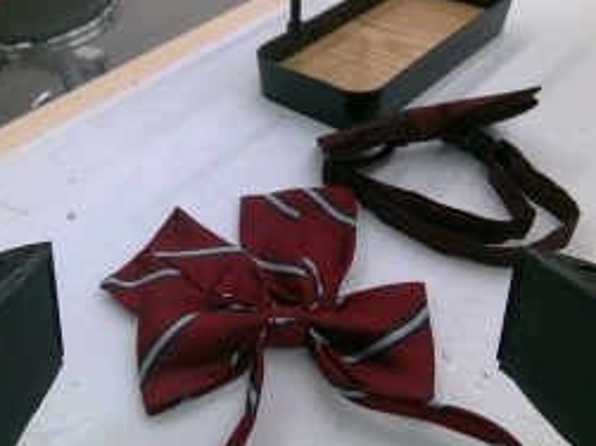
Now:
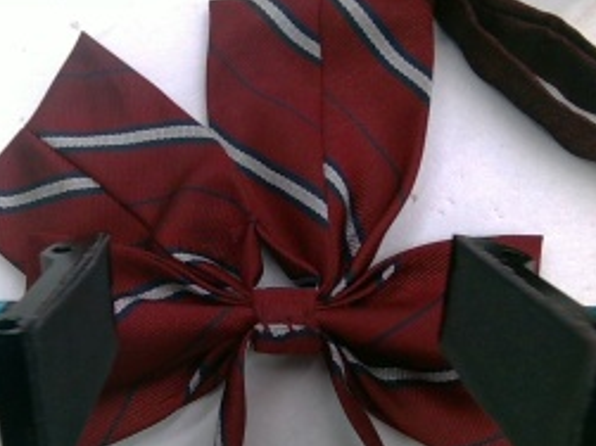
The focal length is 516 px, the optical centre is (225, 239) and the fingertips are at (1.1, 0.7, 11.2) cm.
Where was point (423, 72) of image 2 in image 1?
[352, 218]
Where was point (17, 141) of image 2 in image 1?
[139, 255]
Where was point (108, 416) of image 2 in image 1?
[183, 381]
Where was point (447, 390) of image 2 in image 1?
[384, 359]
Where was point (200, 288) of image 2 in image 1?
[234, 306]
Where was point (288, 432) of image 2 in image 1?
[292, 397]
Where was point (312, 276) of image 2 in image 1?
[299, 302]
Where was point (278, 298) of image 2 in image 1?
[279, 309]
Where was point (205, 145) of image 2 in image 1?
[238, 254]
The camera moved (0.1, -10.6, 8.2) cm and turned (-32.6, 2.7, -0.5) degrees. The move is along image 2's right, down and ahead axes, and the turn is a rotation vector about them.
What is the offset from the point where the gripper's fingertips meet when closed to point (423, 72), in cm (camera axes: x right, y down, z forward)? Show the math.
In image 1: (352, 218)
Lens distortion: small
Corrected for the turn = (352, 218) rotated by (32.6, -2.7, 0.5) degrees = (352, -118)
Shift in y = -118 - 72 = -190 px
Pixels from centre = -118 - 239 = -357 px
Depth = (focal length · move down - pixels from centre · move ahead) / shift = (516 · (-10.6) - (-357) · 8.2) / (-190) = (-5469.6 - (-2927.4)) / (-190) = -2542.2 / (-190) = 13.4 cm
Right of the camera = (x - centre x) · depth / focal length = (423 - 225) · 13.4 / 516 = 5.1 cm
Down from the camera = (y - centre y) · depth / focal length = (72 - 239) · 13.4 / 516 = -4.3 cm
Offset = (right, down, depth) - fingertips = (5.1, -4.3, 13.4) - (1.1, 0.7, 11.2) = (4.0, -5.0, 2.2) cm
If I closed now, would that point be between the fingertips? no
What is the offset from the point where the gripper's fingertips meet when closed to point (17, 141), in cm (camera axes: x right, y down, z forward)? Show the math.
In image 1: (139, 255)
Lens distortion: small
Corrected for the turn = (139, 255) rotated by (32.6, -2.7, 0.5) degrees = (98, -72)
Shift in y = -72 - 141 = -213 px
Pixels from centre = -72 - 239 = -311 px
Depth = (focal length · move down - pixels from centre · move ahead) / shift = (516 · (-10.6) - (-311) · 8.2) / (-213) = (-5469.6 - (-2550.2)) / (-213) = -2919.4 / (-213) = 13.7 cm
Right of the camera = (x - centre x) · depth / focal length = (17 - 225) · 13.7 / 516 = -5.5 cm
Down from the camera = (y - centre y) · depth / focal length = (141 - 239) · 13.7 / 516 = -2.6 cm
Offset = (right, down, depth) - fingertips = (-5.5, -2.6, 13.7) - (1.1, 0.7, 11.2) = (-6.6, -3.3, 2.5) cm
If I closed now, would that point be between the fingertips? no
